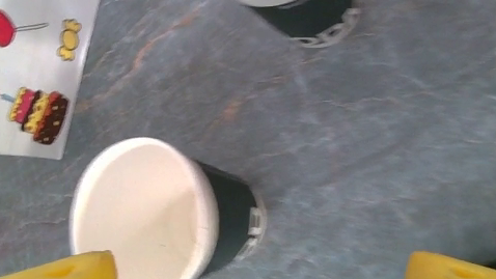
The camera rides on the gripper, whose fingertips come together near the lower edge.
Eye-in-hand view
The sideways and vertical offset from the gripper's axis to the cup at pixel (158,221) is 6.1 cm to the left and 8.8 cm down.
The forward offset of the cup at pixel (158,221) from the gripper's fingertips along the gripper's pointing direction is 12.1 cm.
